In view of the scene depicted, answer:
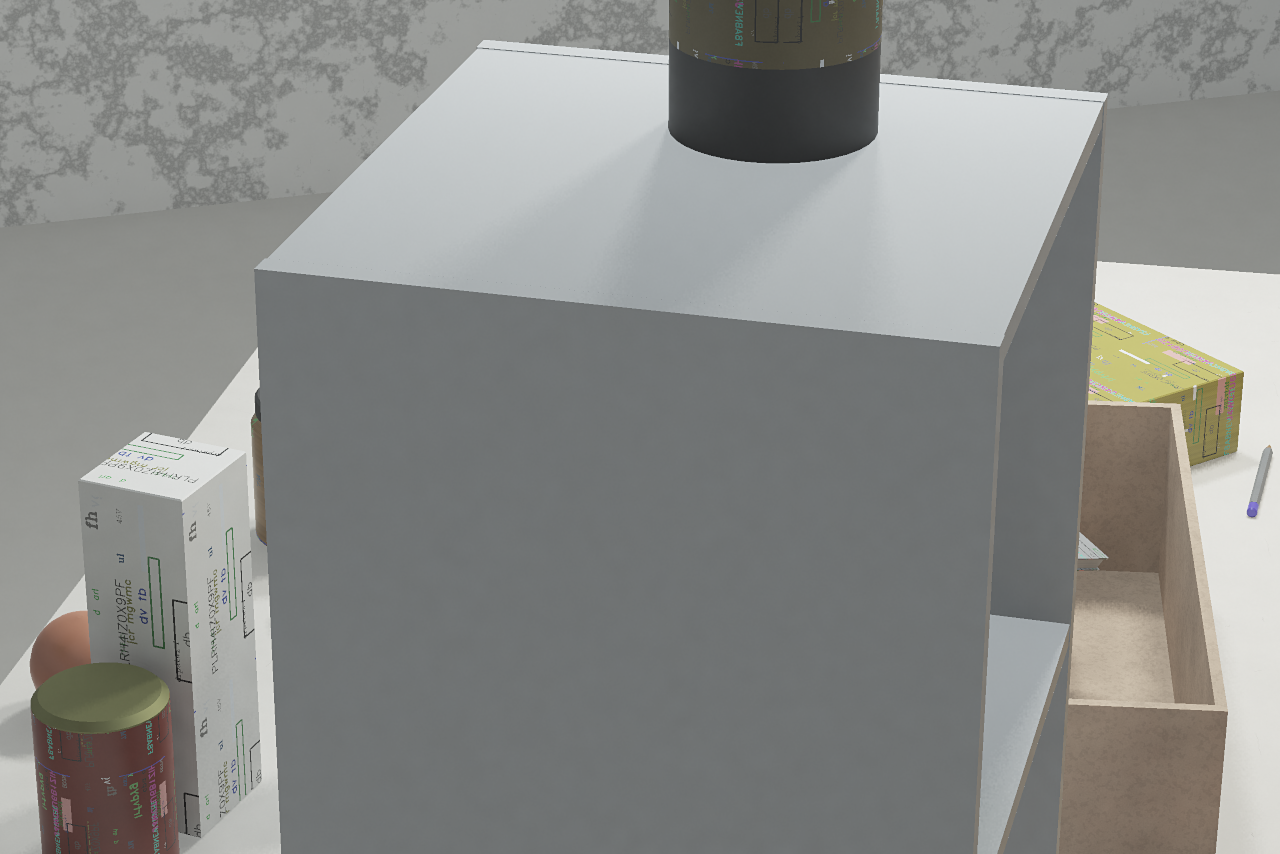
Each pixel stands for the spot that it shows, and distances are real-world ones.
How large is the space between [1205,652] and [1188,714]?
0.076 metres

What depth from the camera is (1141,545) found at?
2159mm

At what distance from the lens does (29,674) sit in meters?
2.041

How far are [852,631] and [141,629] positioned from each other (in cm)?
67.6

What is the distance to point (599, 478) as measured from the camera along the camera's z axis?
125.2 cm

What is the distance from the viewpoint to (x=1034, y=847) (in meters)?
1.592

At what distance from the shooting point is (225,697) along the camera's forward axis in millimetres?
1866

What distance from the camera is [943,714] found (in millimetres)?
1255

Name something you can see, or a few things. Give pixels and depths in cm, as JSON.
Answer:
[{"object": "box", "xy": [180, 605], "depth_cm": 180.9}]

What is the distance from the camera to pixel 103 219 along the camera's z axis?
17.199ft

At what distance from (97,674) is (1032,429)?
0.576 metres

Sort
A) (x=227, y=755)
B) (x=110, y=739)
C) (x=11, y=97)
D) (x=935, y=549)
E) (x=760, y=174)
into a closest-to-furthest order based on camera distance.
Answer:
(x=935, y=549)
(x=760, y=174)
(x=110, y=739)
(x=227, y=755)
(x=11, y=97)

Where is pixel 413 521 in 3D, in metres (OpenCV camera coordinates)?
(-0.087, 0.036, 1.281)

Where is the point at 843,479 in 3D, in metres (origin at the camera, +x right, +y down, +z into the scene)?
(0.074, 0.019, 1.226)

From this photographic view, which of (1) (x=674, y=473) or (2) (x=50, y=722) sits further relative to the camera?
(2) (x=50, y=722)

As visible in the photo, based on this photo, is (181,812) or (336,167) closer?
(181,812)

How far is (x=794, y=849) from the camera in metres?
1.296

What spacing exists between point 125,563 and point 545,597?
0.587m
